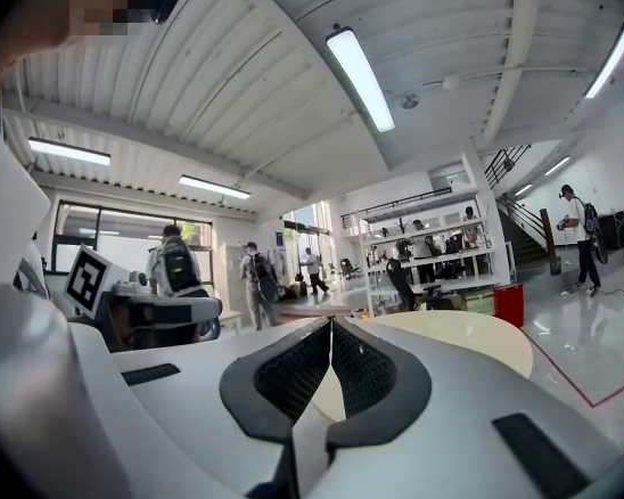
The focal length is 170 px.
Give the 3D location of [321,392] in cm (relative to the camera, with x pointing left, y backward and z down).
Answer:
(-2.2, -48.9, 47.7)

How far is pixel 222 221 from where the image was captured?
166.75 inches

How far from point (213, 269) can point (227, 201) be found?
171.9cm

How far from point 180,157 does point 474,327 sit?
125.72 inches

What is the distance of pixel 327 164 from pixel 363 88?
1777mm

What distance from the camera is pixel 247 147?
2.132 m

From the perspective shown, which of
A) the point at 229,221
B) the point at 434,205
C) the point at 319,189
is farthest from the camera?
the point at 229,221

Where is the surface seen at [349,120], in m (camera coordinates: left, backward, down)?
(-0.435, -1.769, -1.607)

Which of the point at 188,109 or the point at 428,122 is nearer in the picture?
the point at 188,109

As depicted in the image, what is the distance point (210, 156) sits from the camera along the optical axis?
6.862 ft

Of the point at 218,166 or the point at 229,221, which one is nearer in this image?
the point at 218,166

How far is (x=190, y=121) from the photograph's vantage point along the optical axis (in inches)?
57.91

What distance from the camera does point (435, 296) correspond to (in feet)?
5.821

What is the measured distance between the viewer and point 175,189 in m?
2.918

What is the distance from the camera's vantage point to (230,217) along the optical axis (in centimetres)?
433.3

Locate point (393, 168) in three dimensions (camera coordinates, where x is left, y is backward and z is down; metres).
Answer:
(-1.473, -2.718, -1.482)

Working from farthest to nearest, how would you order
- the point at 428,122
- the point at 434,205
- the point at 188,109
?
the point at 434,205 → the point at 428,122 → the point at 188,109

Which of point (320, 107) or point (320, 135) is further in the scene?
point (320, 135)

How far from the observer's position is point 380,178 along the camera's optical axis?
9.704 ft

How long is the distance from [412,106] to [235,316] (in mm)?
2805

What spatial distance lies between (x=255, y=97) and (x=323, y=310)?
12.241ft

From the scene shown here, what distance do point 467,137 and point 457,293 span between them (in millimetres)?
2592

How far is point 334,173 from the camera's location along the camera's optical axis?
3.124m
